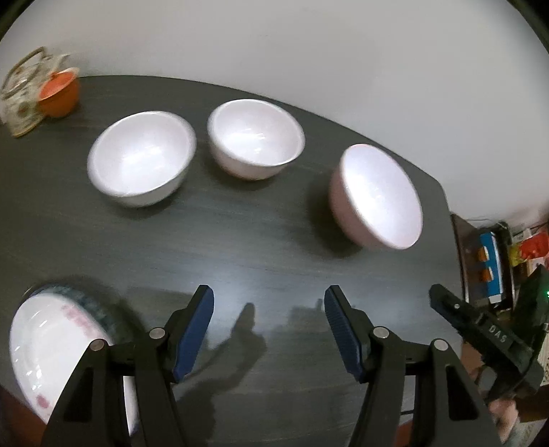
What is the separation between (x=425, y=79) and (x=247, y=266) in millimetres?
436

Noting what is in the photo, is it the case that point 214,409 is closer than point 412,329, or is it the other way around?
point 214,409

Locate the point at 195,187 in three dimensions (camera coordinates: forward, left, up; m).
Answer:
(0.273, 0.102, 0.047)

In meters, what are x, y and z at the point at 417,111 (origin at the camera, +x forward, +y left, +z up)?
(0.334, -0.286, 0.227)

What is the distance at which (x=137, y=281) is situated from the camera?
20.7 cm

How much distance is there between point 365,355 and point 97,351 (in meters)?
0.10

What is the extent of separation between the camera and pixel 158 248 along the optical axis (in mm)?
229

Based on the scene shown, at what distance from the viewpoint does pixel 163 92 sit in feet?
1.03

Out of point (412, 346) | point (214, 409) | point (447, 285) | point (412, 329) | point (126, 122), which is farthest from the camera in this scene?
point (447, 285)

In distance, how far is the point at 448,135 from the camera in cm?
36.2

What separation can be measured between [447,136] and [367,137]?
20.5cm

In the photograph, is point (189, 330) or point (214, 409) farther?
point (214, 409)

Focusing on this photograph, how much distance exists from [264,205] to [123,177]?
194 millimetres

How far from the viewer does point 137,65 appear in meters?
0.28

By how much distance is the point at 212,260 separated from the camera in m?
0.25

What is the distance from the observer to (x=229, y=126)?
286mm

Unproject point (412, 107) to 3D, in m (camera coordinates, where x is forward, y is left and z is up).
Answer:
(0.330, -0.270, 0.229)

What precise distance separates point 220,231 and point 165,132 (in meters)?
0.14

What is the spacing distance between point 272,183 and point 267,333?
0.20 m

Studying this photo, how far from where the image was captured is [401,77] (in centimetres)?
27.8

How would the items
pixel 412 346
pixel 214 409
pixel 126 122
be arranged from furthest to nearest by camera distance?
pixel 126 122
pixel 214 409
pixel 412 346

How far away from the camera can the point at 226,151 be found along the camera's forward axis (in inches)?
9.18

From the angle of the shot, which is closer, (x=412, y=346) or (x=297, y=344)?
(x=412, y=346)
